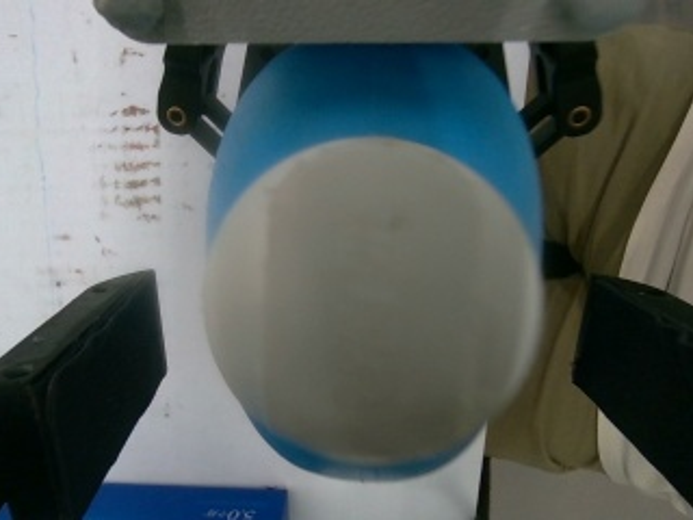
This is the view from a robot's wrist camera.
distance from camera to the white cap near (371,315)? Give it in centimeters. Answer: 3.9
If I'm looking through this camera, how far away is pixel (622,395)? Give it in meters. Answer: 0.097
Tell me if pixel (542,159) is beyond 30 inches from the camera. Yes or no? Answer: no
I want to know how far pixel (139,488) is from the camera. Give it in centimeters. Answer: 32.5
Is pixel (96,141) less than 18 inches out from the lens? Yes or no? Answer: yes
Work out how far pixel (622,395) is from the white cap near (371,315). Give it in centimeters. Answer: 8.2
